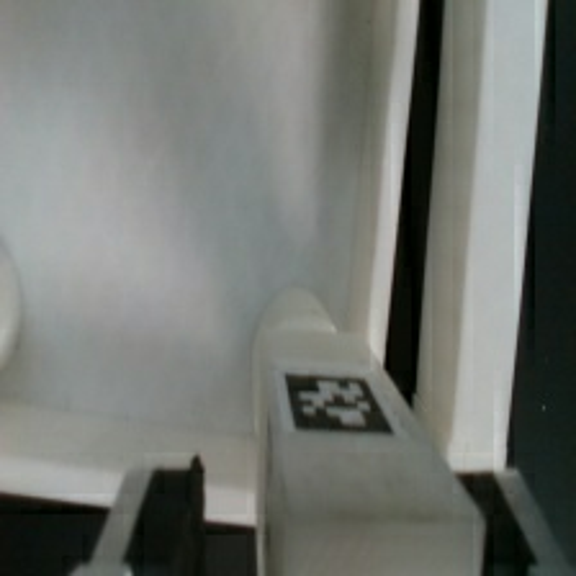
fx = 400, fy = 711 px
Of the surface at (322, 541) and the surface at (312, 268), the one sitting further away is the surface at (312, 268).
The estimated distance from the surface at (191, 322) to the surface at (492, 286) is 0.11 m.
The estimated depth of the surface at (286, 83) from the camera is 0.15 m.
